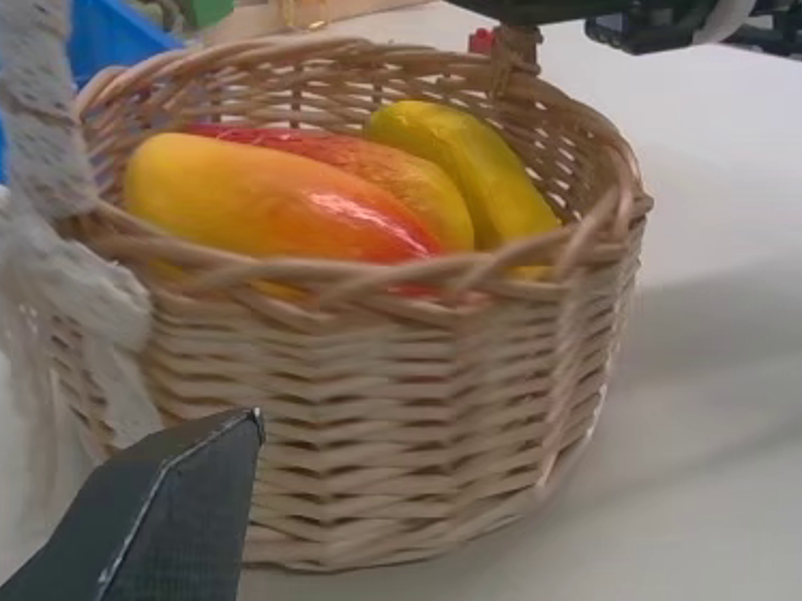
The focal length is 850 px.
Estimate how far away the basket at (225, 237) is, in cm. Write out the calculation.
Actual size ≈ 16.8 cm
Edges: (11, 157), (605, 381)
Size in pixels = √((605 - 11)² + (381 - 157)²) = 635 px
Distance = focal length · actual size / size in pixels = 850 · 16.8 / 635 = 22.5 cm
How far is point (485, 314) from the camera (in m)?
0.20
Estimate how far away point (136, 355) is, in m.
0.21
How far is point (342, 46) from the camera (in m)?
0.34
